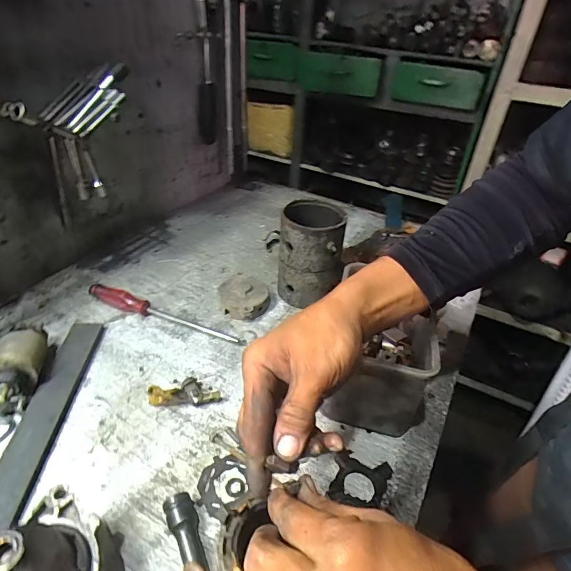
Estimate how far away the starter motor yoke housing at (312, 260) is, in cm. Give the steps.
Opposite edges: (310, 199), (304, 308)
Real size ≈ 15.7 cm
Apparent size = √((310 − 304)² + (308 − 199)²) = 109 px
Focal length ≈ 390 px
Distance = focal length × real size / apparent size = 390 × 15.7 / 109 = 56.2 cm
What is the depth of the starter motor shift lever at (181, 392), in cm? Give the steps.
Opposite edges: (150, 404), (217, 390)
Real size ≈ 7.4 cm
Apparent size = √((217 − 150)² + (404 − 390)²) = 68 px
Distance = focal length × real size / apparent size = 390 × 7.4 / 68 = 42.4 cm
